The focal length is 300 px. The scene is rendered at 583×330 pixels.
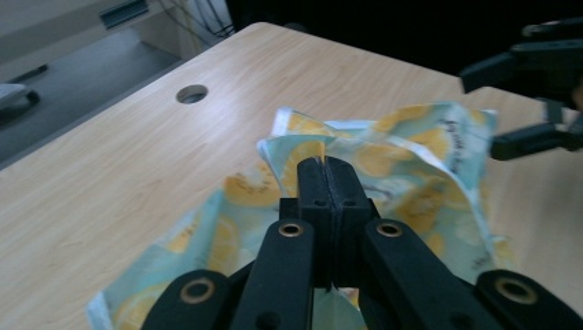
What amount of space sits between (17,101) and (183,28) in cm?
91.2

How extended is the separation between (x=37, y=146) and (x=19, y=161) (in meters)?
1.138

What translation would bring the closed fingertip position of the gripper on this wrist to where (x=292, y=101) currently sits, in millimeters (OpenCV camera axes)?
(-8, -98, 319)

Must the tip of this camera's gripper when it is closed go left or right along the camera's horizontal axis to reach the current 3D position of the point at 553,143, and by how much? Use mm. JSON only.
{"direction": "right", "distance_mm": 164}

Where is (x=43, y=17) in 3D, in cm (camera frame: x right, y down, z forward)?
(-87.8, -52.4, 105.2)

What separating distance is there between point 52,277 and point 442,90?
513 millimetres

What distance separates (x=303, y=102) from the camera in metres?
0.427

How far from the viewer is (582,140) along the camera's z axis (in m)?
0.188

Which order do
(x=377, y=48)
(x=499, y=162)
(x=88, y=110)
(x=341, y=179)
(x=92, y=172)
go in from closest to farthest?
(x=341, y=179), (x=499, y=162), (x=92, y=172), (x=377, y=48), (x=88, y=110)

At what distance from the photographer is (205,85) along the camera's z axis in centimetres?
47.1

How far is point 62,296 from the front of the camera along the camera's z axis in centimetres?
26.7

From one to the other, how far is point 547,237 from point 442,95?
0.219 m

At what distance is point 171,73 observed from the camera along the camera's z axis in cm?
50.2

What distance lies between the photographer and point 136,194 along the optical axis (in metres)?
0.338

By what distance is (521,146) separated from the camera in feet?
0.662

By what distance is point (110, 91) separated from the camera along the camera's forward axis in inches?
58.53

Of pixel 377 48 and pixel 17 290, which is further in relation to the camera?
pixel 377 48

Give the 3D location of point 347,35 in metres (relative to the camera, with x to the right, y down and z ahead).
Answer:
(0.176, -0.399, 0.915)

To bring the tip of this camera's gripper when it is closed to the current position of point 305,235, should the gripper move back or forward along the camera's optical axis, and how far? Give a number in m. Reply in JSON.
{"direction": "back", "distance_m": 0.043}

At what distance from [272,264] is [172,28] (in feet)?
5.722

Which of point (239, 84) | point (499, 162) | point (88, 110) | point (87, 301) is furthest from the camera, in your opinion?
point (88, 110)

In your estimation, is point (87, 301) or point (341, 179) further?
point (87, 301)

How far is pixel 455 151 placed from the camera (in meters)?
0.201

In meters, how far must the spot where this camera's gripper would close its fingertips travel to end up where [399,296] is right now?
0.062

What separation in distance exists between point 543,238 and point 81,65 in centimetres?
210.5

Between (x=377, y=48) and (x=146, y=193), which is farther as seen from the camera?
(x=377, y=48)

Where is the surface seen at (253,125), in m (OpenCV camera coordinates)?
(-0.049, -0.052, 0.401)
